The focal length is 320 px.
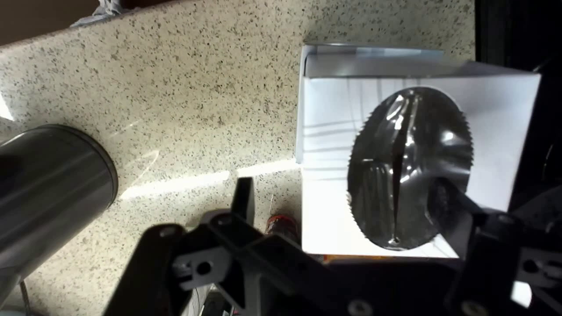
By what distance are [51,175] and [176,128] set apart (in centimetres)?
15.8

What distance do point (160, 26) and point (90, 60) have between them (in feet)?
0.35

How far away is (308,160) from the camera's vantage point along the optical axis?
17.3 centimetres

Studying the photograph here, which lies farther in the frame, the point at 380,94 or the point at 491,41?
the point at 491,41

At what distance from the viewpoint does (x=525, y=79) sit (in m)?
0.15

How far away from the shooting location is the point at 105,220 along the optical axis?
512mm

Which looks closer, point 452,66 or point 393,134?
point 393,134

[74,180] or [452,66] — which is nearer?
[452,66]

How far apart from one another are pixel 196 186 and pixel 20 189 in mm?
203

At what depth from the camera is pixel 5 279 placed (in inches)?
12.72

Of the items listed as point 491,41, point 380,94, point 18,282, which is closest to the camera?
point 380,94

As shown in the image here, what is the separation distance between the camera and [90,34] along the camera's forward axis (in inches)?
16.08

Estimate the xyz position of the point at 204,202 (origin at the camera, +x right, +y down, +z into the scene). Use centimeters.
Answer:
(-11.9, 6.6, 49.0)

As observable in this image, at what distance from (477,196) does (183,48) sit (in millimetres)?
366

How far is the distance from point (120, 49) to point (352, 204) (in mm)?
377

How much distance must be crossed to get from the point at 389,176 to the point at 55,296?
66.5 centimetres

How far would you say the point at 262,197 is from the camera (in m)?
0.48

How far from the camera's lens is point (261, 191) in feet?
1.57

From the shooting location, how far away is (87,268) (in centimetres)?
55.2

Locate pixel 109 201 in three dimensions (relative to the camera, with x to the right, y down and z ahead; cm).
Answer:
(-25.8, 6.3, 47.8)

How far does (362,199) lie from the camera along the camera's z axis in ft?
0.59

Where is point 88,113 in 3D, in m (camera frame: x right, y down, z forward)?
(-0.271, -0.062, 0.447)

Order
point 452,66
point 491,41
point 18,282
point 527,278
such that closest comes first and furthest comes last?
point 527,278
point 452,66
point 18,282
point 491,41
